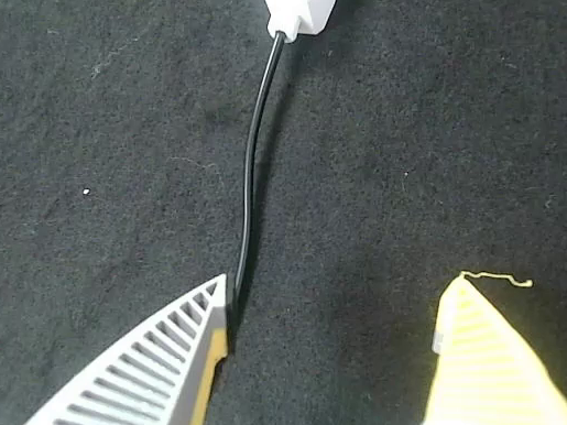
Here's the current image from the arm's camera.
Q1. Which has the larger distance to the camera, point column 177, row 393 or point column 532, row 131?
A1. point column 532, row 131

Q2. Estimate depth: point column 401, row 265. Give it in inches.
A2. 6.6

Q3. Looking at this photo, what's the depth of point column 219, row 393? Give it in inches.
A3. 6.7

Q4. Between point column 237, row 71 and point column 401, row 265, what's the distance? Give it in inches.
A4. 3.8

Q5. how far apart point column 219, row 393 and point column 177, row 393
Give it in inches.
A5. 3.4

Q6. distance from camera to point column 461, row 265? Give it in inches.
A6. 6.4

